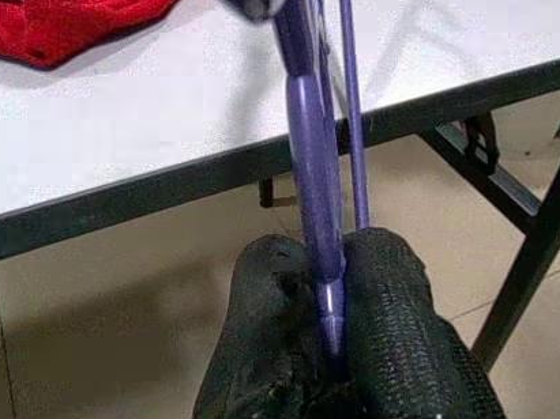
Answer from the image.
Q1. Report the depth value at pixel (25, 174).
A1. About 16.8 centimeters.

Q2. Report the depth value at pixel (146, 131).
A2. About 18.4 centimeters.

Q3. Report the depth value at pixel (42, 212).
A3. About 16.0 centimeters.

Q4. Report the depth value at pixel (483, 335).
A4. About 64.4 centimeters.

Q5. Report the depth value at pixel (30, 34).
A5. About 20.0 centimeters.

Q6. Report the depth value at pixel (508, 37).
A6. About 23.5 centimeters.

